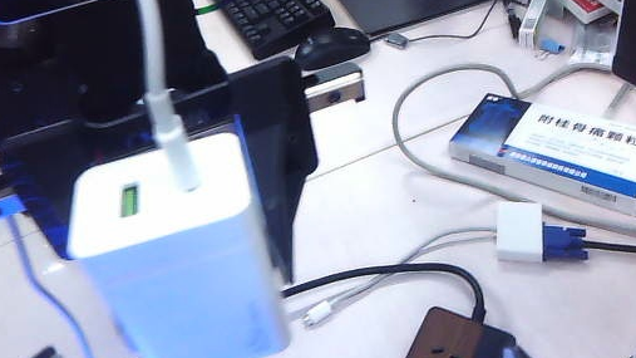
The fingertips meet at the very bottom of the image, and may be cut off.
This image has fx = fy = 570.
With respect to the gripper tips, the lateral displacement of the white charger located at <183, 253> is 0.030 m left.
The depth of the white charger located at <183, 253> is 0.144 m.
